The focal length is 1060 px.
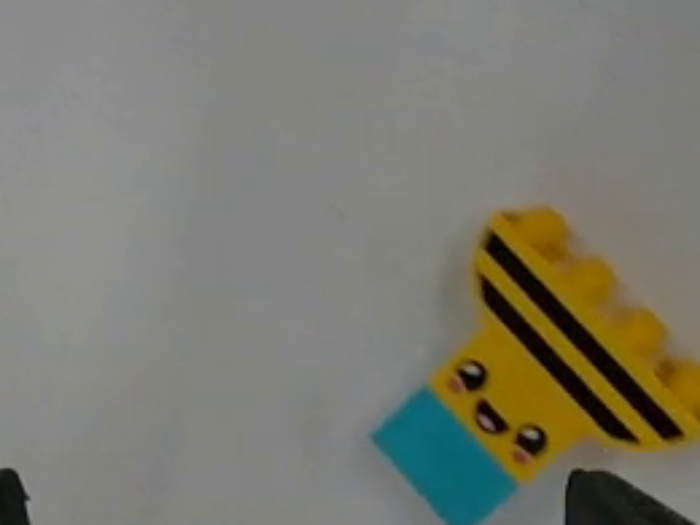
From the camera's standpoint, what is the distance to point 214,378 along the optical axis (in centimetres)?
28.6

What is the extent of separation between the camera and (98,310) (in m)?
0.298

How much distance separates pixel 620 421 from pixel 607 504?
96 mm

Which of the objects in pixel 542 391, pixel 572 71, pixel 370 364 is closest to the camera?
pixel 542 391

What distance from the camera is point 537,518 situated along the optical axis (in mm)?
256

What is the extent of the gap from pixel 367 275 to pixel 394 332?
0.62 inches

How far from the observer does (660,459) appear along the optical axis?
24.5cm

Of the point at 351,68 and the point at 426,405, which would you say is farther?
the point at 351,68

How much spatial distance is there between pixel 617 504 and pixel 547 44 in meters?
0.148

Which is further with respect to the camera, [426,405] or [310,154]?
[310,154]

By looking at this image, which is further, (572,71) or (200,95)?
(200,95)

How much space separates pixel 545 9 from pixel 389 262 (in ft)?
0.228

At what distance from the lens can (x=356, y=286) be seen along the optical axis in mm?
269

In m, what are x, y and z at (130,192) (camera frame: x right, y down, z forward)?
(-0.060, -0.019, 0.291)

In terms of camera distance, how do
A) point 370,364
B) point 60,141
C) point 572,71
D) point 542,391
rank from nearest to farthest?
point 542,391
point 572,71
point 370,364
point 60,141

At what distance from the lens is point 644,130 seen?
24.3 centimetres

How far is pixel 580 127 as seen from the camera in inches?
9.75

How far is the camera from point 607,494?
130 millimetres

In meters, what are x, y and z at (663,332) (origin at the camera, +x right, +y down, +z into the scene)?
(0.071, 0.016, 0.238)

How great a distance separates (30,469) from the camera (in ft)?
1.017

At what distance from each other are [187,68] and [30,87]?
50 millimetres

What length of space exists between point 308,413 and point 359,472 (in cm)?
2.1

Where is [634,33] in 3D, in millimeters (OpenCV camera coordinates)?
(63, -50, 242)
